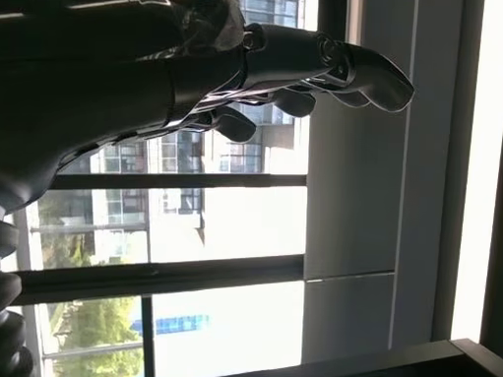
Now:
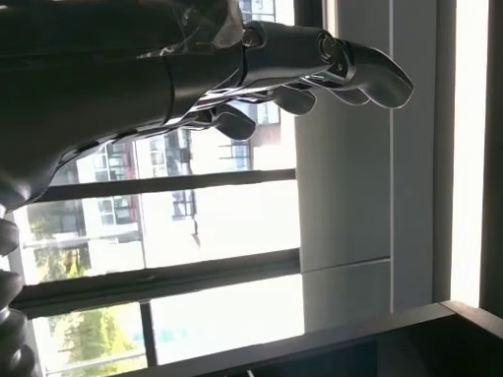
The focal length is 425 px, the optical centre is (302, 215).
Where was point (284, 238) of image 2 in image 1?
[290, 244]
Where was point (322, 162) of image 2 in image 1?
[332, 170]
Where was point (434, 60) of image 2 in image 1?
[454, 77]
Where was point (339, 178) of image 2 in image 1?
[349, 188]
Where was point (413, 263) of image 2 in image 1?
[417, 278]
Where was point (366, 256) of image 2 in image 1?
[370, 268]
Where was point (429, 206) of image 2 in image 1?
[438, 223]
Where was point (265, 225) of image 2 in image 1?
[271, 229]
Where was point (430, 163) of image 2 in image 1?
[442, 180]
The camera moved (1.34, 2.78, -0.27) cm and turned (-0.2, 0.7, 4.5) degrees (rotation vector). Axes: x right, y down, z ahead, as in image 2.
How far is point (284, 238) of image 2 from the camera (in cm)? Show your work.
Match in image 1: (290, 244)
Lens distortion: small
Corrected for the turn = (290, 244) rotated by (0.2, -0.7, -4.5) degrees = (287, 244)
Parallax in y = 244 - 238 = 6 px, too small to triangulate
Depth by eye ~ 228.3 cm
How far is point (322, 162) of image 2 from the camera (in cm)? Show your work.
Match in image 1: (332, 170)
Lens distortion: small
Corrected for the turn = (332, 170) rotated by (0.2, -0.7, -4.5) degrees = (323, 167)
Parallax in y = 167 - 162 = 5 px, too small to triangulate
Depth by eye ~ 208.6 cm
